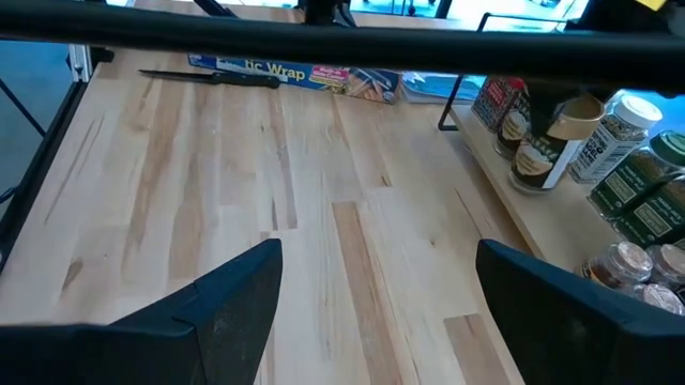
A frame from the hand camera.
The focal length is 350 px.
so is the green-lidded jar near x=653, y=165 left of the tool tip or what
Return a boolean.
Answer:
False
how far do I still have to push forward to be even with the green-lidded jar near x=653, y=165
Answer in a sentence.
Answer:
To be level with the green-lidded jar near x=653, y=165, the gripper must still advance 256 millimeters.
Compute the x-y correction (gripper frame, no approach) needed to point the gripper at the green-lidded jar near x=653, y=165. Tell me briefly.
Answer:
You'd move 311 millimeters to the right and 42 millimeters down.
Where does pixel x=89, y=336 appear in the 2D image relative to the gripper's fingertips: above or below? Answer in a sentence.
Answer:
In the 2D image, pixel x=89, y=336 is below the gripper's fingertips.
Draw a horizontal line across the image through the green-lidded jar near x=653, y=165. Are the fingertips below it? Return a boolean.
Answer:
True.
